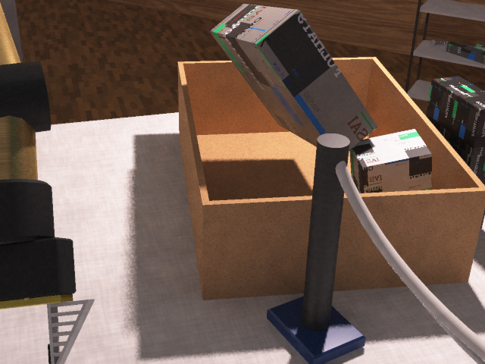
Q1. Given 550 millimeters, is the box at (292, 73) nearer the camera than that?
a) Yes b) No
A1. b

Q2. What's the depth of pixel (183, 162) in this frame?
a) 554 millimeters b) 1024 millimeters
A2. b

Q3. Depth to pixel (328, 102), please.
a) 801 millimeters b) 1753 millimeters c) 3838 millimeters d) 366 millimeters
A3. a

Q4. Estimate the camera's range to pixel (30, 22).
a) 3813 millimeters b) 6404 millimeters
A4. a

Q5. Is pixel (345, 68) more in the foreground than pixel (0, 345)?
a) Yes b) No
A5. b

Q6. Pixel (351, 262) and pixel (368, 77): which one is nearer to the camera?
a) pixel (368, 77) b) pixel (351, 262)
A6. b

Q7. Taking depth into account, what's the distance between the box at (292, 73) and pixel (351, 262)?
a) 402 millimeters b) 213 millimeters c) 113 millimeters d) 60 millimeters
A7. b

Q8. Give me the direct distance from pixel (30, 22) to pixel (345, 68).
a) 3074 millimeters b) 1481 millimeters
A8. a

